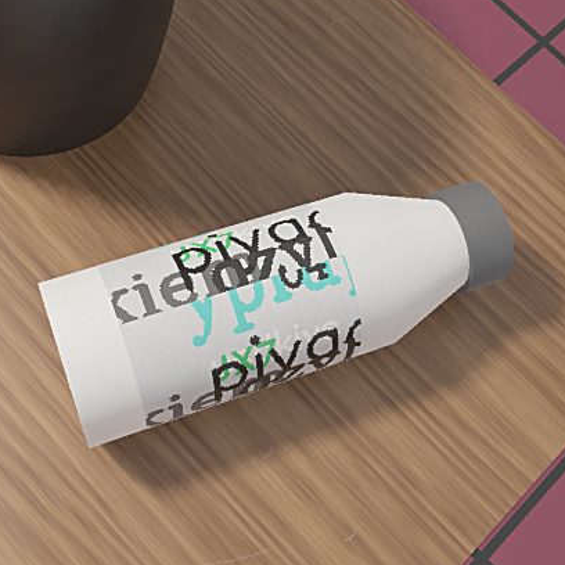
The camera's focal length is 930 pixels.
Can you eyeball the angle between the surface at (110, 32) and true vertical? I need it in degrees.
3 degrees
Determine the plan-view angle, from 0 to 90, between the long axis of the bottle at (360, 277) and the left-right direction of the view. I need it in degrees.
21 degrees
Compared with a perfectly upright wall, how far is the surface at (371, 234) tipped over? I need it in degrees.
85 degrees
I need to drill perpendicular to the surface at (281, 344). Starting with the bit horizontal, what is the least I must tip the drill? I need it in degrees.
42 degrees
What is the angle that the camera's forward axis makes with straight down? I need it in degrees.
22 degrees
